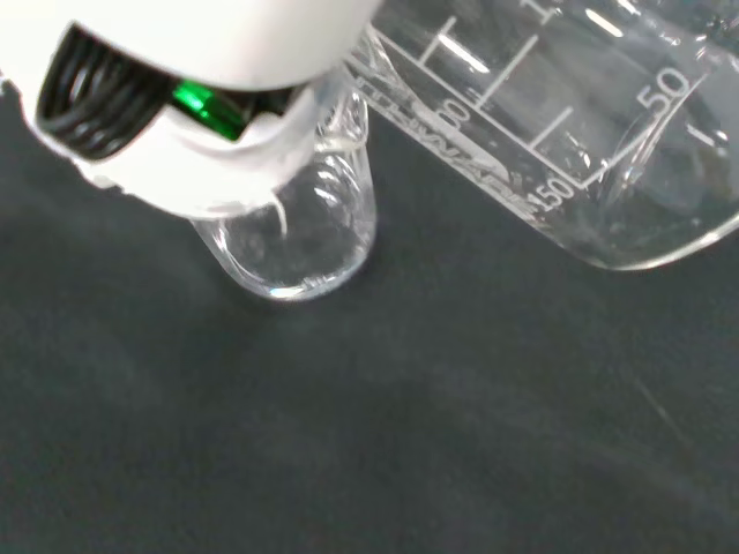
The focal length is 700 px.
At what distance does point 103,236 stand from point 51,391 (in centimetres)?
6.2

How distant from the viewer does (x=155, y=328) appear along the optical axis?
10.23 inches

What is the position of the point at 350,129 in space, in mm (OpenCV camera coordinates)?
(-6, -39, 186)

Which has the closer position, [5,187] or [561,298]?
[561,298]

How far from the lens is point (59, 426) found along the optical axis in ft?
0.81

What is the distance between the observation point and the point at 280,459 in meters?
0.24

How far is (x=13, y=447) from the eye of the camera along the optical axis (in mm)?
247

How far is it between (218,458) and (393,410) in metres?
0.06

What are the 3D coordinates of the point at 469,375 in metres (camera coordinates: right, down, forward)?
(0.033, 0.034, 0.243)

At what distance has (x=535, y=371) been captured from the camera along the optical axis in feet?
0.79

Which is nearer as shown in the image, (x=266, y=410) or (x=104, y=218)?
(x=266, y=410)

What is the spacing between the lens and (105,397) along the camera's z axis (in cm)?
25.1

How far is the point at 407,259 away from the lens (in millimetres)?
262

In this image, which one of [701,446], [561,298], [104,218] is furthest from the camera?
[104,218]

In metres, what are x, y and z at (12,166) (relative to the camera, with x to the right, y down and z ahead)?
(-0.148, -0.046, 0.293)

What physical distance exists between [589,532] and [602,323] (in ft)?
0.23

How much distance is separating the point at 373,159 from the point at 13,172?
148 mm

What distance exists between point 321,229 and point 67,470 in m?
0.12

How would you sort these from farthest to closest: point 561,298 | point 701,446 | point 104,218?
point 104,218
point 561,298
point 701,446

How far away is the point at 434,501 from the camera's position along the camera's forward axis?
228 mm

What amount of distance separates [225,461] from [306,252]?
7.6 centimetres

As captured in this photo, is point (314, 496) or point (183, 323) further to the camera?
point (183, 323)

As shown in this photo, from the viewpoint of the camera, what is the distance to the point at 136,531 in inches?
9.15
